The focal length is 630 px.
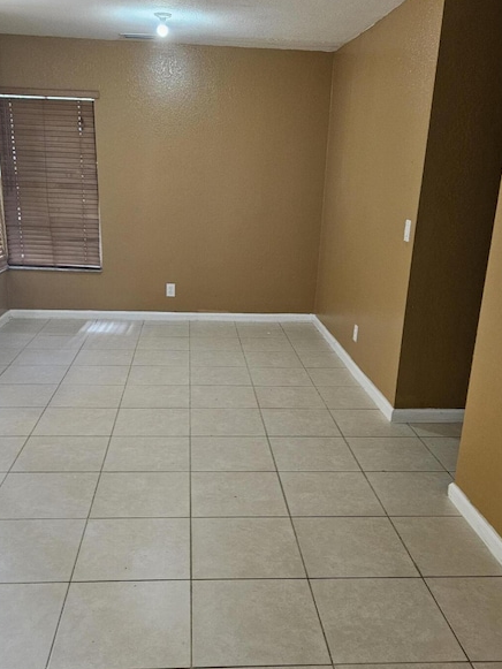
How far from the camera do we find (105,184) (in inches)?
215

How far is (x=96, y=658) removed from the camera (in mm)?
1805

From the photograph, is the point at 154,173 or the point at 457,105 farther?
the point at 154,173

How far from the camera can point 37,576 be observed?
217cm

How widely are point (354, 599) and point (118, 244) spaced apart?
414 cm

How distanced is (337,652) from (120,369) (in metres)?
2.89

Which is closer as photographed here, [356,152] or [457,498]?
[457,498]

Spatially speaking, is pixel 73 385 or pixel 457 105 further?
pixel 73 385

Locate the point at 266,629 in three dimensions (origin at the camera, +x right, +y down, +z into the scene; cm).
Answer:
(5, 94, 196)

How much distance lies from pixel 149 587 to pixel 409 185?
246 cm

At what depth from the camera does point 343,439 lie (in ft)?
11.2

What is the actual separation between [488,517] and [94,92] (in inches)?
175

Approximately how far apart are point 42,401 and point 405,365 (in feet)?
7.02

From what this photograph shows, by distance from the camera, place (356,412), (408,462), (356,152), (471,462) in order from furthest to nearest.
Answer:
(356,152) → (356,412) → (408,462) → (471,462)

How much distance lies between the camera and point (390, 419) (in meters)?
3.65

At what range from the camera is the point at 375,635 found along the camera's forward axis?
1.95 m

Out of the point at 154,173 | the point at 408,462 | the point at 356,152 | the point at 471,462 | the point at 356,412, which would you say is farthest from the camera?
the point at 154,173

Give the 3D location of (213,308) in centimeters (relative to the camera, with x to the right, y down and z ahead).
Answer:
(-34, -24, 581)

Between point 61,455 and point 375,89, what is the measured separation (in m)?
2.98

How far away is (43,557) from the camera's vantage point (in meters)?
2.28

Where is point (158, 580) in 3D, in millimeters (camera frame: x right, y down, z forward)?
(-326, 867, 2167)

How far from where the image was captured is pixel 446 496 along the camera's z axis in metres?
2.84

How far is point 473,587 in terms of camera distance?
2.21 metres
